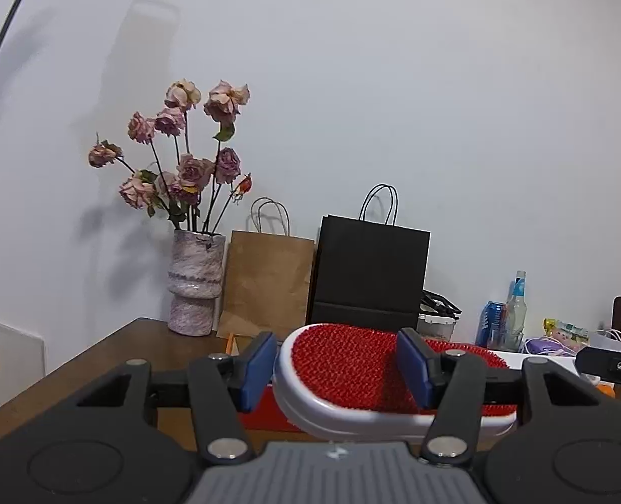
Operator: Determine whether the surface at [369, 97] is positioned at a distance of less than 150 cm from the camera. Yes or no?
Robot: Yes
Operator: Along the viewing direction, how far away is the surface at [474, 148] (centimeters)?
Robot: About 97.8 cm
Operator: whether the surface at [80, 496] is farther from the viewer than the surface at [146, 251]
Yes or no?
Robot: No
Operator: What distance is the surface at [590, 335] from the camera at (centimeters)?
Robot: About 80.9 cm
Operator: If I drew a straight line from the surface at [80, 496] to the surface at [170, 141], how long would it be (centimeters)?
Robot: About 99.0 cm
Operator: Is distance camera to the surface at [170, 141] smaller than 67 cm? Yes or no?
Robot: No
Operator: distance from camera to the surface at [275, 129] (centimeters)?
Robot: About 94.0 cm
